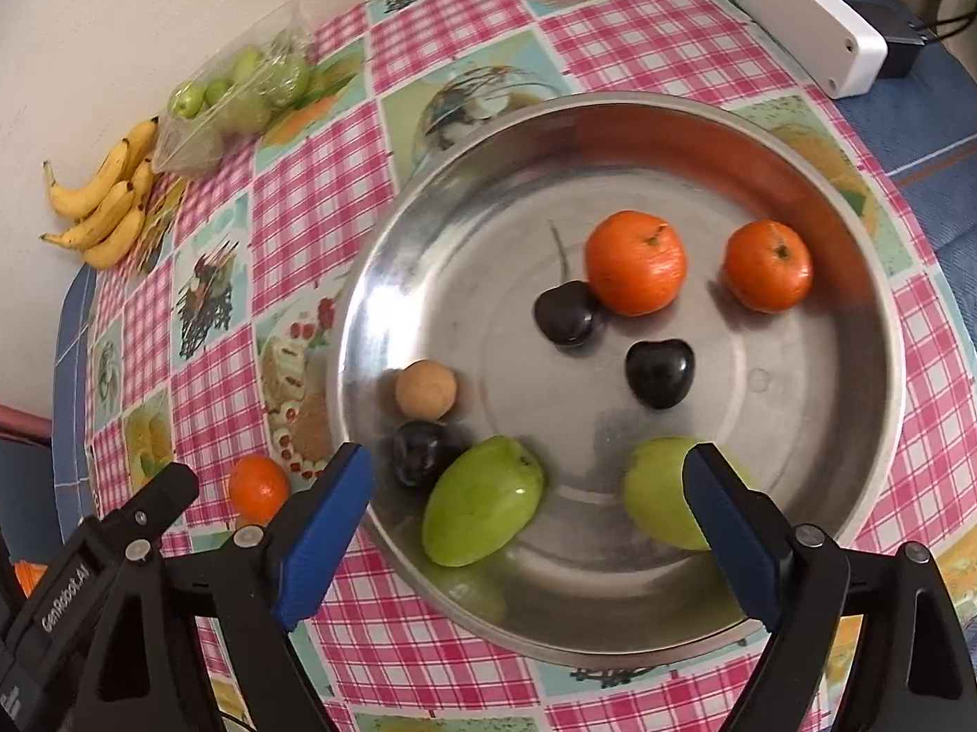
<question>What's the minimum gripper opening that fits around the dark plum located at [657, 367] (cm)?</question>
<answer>That'd be about 3 cm.</answer>
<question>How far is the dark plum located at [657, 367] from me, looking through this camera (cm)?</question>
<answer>About 15 cm.</answer>
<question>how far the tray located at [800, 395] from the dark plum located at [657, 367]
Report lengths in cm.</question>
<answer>Best guess: 7 cm.</answer>
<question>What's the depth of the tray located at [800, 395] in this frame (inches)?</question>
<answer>I'd say 6 in.</answer>
